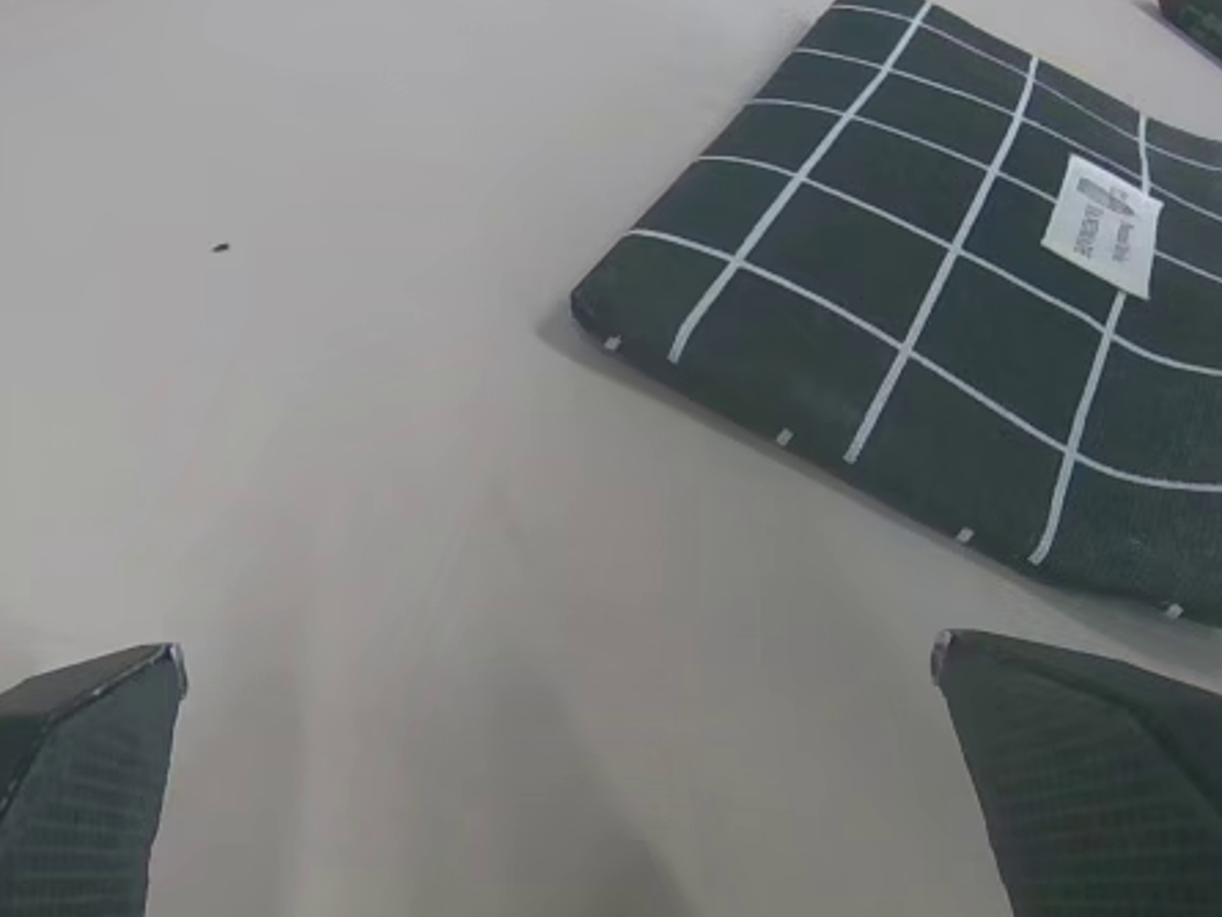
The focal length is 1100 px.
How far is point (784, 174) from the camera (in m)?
0.227
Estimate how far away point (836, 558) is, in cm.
17.8
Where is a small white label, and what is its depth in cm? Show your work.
Location: (1102, 229)
Edges: (1057, 199), (1151, 250)
Apparent span = sqrt((1151 - 1057)**2 + (250 - 199)**2) = 107 px
True span ~ 2.5 cm
Distance from the camera = focal length * true span / apparent span = 1100 * 2.5 / 107 = 25.7 cm
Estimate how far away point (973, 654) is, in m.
0.098
